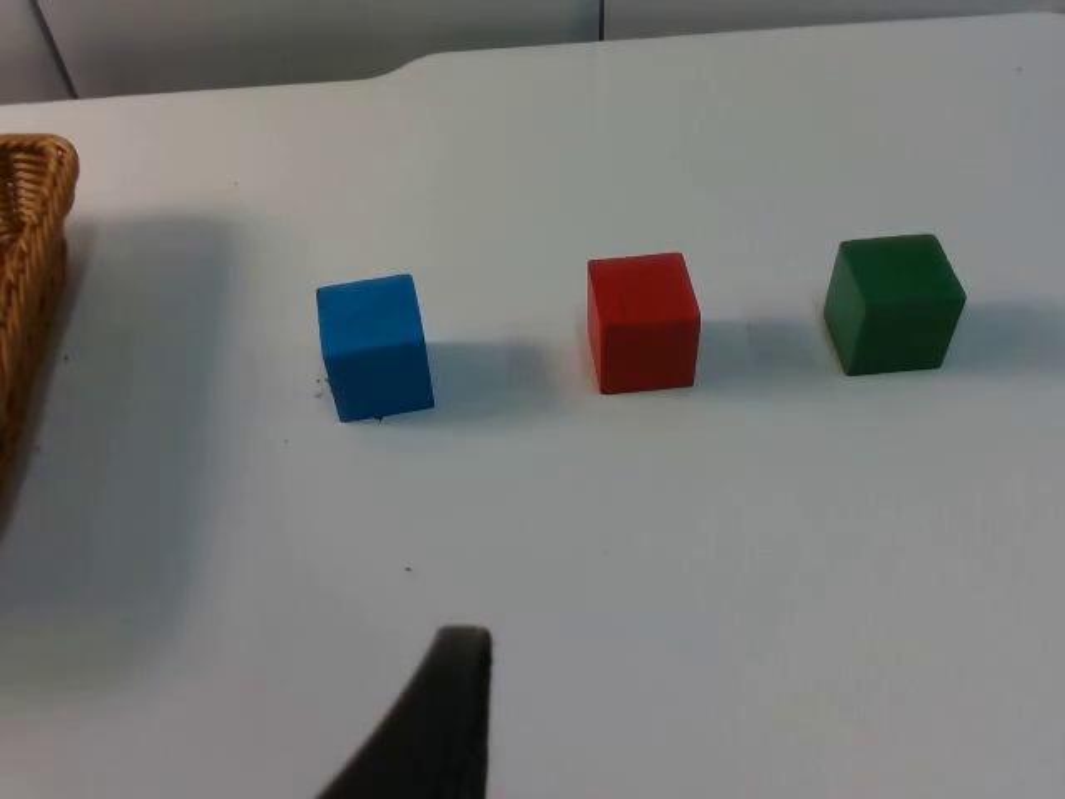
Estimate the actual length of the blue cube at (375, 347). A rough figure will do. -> 0.07 metres
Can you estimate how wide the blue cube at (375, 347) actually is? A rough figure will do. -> 0.05 metres
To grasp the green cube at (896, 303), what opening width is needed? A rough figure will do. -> 0.07 metres
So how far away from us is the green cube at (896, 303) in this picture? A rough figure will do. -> 0.48 metres
